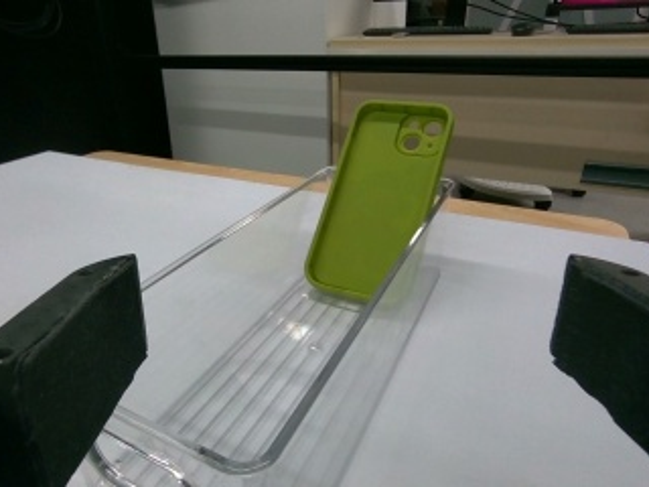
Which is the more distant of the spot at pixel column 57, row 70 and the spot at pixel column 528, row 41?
The spot at pixel column 57, row 70
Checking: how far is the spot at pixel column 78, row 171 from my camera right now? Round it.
0.6 m
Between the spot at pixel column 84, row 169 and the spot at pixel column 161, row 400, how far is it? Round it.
0.5 m
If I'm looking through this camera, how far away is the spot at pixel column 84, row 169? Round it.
0.6 m
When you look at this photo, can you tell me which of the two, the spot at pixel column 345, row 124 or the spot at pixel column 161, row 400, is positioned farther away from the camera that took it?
The spot at pixel column 345, row 124
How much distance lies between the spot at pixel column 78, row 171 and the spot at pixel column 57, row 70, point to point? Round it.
1.1 m
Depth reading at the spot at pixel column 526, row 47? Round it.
1.2 m
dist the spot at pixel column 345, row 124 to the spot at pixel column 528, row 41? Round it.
0.6 m
